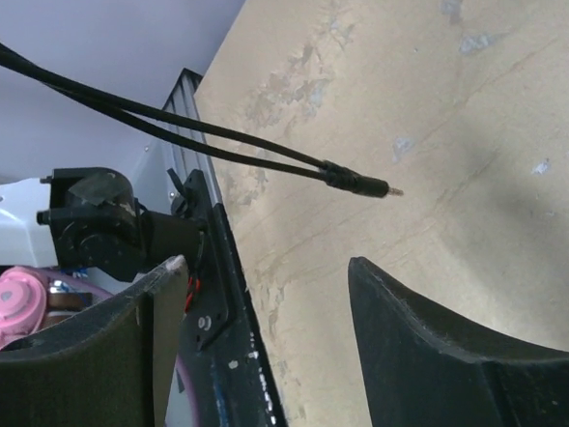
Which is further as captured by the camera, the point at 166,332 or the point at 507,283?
the point at 507,283

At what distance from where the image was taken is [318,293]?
0.978ft

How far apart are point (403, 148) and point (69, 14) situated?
465 millimetres

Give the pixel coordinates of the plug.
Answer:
[357,185]

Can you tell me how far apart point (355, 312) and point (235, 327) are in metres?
0.246

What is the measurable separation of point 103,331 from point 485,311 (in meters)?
0.182

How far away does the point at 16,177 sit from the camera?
0.650 m

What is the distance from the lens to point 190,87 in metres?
0.587

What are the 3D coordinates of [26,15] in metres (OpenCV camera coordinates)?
(-0.312, -0.239, 0.497)

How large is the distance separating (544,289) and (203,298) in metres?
0.295

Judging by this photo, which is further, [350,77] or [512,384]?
[350,77]

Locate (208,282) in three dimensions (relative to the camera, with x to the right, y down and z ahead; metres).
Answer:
(-0.074, 0.067, 0.403)

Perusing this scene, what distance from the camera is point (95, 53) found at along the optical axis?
55.2 cm

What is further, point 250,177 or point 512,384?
point 250,177

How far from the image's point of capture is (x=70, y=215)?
1.067ft

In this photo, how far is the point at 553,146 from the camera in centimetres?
19.6

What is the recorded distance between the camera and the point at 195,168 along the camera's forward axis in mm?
506

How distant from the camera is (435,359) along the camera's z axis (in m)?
0.071
